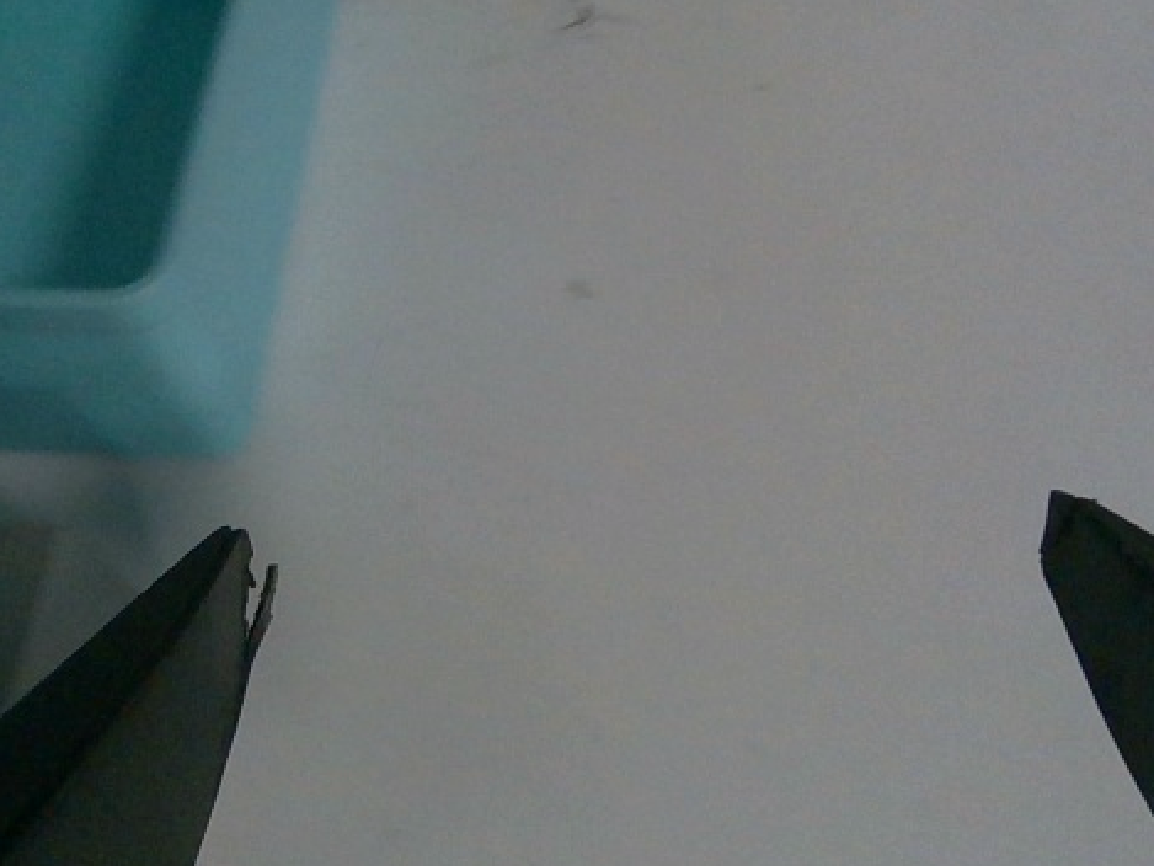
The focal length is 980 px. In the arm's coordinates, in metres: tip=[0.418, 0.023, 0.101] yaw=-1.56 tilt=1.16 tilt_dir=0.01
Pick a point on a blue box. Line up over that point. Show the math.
Blue box: at (25, 230)
Spot straight below the gripper: (554, 836)
Gap right in the picture: about -0.189 m
Gap up in the picture: about 0.190 m
Picture right, in the arm's axes = (cos(yaw), sin(yaw)) = (cos(-1.56), sin(-1.56)) = (0.011, -1.000)
Picture up, in the arm's axes = (-sin(yaw), cos(yaw)) = (1.000, 0.011)
Move = gap right * picture right + gap up * picture up = -0.189 * (0.011, -1.000) + 0.190 * (1.000, 0.011) = (0.188, 0.191) m
New position = tip + move = (0.418, 0.023) + (0.188, 0.191) = (0.606, 0.214) m
Distance to move = sqrt(0.188^2 + 0.191^2) = 0.268 m
Lined up to begin with (within 0.02 m)? 0.268 >= 0.02, so no
